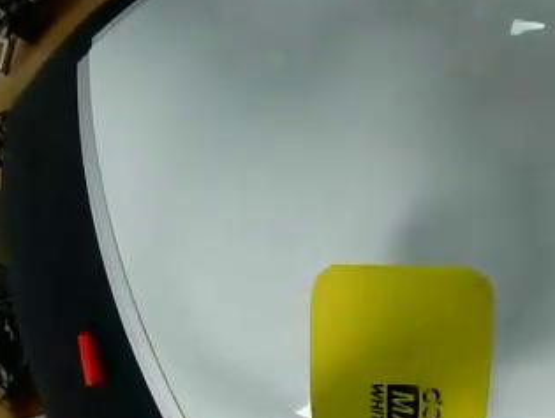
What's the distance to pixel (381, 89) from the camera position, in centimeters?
Roughly 20.8 centimeters.
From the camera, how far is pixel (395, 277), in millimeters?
About 86 millimeters.
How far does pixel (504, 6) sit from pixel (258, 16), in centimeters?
Around 17.6 centimeters, point to point.
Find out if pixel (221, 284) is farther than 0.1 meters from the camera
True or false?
true
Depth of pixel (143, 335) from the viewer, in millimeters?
I'd estimate 229 millimeters.
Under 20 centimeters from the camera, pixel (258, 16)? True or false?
false
